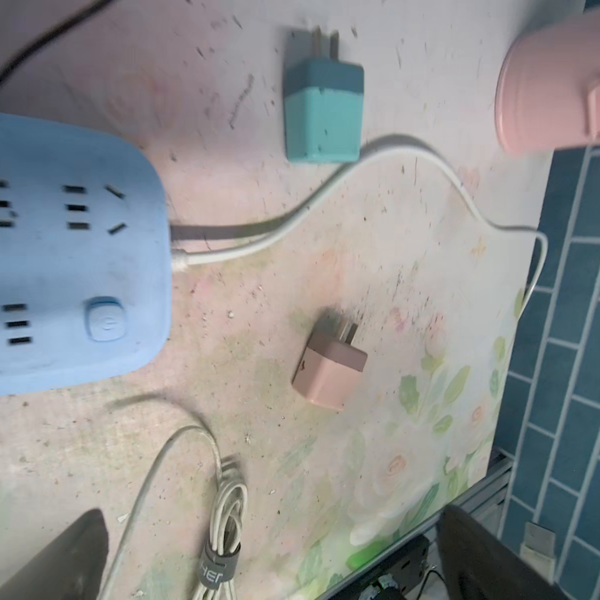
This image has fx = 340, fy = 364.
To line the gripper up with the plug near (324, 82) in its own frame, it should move 0.027 m right and 0.113 m up.
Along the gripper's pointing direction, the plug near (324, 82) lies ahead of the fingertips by 0.147 m.
